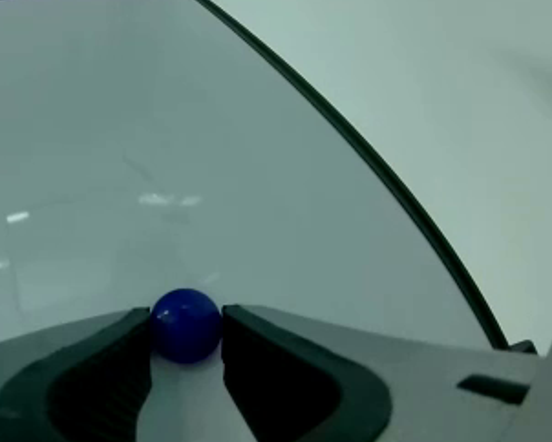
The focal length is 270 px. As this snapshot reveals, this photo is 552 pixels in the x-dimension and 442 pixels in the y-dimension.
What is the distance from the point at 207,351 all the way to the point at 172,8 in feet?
1.169

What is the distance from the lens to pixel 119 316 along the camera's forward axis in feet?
0.325

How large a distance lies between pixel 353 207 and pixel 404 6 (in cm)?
61.5

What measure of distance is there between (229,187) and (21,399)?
13.6 cm

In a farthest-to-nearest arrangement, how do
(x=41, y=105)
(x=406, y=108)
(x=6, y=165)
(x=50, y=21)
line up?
(x=406, y=108) > (x=50, y=21) > (x=41, y=105) > (x=6, y=165)

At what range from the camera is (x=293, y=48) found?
0.755m

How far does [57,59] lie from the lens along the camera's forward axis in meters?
0.144

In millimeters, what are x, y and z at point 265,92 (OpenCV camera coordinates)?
(-4, -111, 227)

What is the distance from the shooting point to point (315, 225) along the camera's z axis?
0.173 metres

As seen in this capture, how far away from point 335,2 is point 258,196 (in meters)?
0.736

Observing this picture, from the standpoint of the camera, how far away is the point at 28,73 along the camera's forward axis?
125mm

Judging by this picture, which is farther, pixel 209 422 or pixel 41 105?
pixel 41 105

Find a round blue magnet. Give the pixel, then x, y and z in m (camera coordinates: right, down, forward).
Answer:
[183,322], at (-0.033, 0.040, 0.101)

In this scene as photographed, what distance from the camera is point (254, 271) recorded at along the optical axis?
13.9cm

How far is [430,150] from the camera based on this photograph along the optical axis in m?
0.614

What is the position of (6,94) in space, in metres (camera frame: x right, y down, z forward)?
(-0.173, -0.082, 0.111)

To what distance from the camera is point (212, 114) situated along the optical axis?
7.24 inches

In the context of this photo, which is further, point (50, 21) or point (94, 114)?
point (50, 21)
